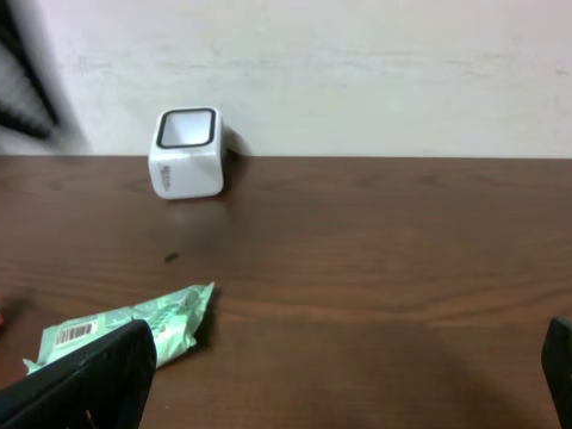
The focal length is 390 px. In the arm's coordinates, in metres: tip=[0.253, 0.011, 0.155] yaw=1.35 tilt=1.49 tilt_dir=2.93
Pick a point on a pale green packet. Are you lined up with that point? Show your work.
Pale green packet: at (173, 311)
Where the gripper would land if it went straight down: below the image
Gap right in the image ≈ -0.136 m
Gap up in the image ≈ 0.153 m
Image right, in the arm's axes = (cos(yaw), sin(yaw)) = (cos(1.35), sin(1.35)) = (0.219, 0.976)
Image up, in the arm's axes = (-sin(yaw), cos(yaw)) = (-0.976, 0.219)
Move = gap right · image right + gap up · image up = -0.136 · (0.219, 0.976) + 0.153 · (-0.976, 0.219) = (-0.179, -0.099) m
Target = tip + move = (0.253, 0.011) + (-0.179, -0.099) = (0.074, -0.088) m
Distance to move = √((-0.179)² + (-0.099)²) = 0.205 m
Lined up (within 0.02 m)? 0.205 ≥ 0.02, so no
